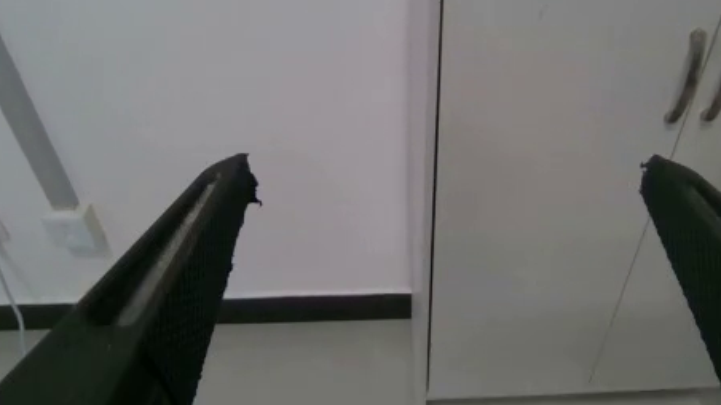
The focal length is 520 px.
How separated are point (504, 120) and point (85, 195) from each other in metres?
0.641

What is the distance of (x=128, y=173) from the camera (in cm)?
77.1

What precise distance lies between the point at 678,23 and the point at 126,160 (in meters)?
0.694

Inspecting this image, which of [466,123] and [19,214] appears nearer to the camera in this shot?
[466,123]

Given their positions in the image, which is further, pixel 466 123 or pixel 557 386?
pixel 557 386

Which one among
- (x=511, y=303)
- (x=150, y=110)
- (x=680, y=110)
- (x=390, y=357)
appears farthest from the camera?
(x=390, y=357)

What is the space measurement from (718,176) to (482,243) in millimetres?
237

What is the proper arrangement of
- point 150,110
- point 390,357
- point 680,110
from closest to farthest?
point 680,110, point 150,110, point 390,357

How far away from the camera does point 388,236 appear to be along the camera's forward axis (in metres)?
0.840

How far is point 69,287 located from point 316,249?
424 mm

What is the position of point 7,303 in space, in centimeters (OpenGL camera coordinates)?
(-59.7, -17.1, -93.2)

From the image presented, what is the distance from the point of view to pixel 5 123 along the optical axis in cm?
72.3

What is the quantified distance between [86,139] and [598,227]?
0.667 metres

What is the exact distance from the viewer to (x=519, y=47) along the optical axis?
0.393 meters

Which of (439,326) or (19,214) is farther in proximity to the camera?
(19,214)

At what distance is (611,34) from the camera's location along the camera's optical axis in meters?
0.387

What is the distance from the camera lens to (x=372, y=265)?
879mm

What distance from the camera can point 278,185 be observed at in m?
0.781

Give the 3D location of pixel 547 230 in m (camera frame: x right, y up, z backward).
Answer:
(0.191, -0.028, -0.515)

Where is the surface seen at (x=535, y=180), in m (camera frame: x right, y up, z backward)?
(0.164, 0.020, -0.474)

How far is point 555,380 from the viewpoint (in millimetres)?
696

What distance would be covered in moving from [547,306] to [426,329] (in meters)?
0.145

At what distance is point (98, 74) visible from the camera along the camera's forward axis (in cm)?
68.3
